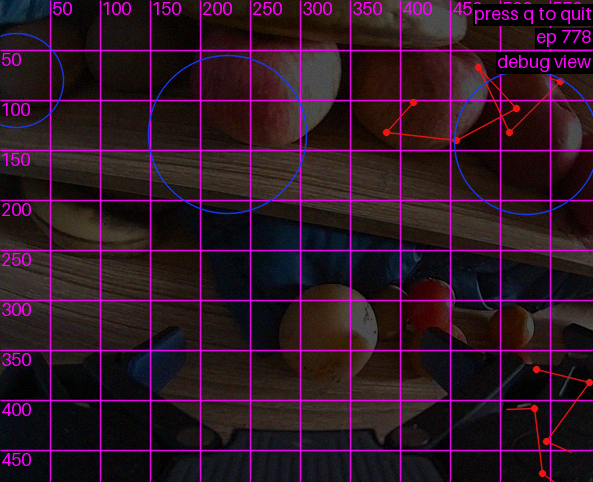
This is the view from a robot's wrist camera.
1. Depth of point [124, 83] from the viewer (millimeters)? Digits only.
162
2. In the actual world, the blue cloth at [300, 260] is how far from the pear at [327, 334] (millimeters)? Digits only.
38
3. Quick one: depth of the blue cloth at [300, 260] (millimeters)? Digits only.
173
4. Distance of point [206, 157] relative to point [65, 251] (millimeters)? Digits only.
112
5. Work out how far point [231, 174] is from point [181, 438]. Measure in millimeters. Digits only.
115
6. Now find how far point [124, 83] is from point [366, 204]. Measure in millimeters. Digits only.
137
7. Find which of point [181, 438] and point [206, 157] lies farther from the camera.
point [206, 157]
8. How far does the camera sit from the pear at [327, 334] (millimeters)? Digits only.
154
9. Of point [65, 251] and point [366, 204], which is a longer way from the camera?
point [65, 251]
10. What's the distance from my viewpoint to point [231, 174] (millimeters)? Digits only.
154
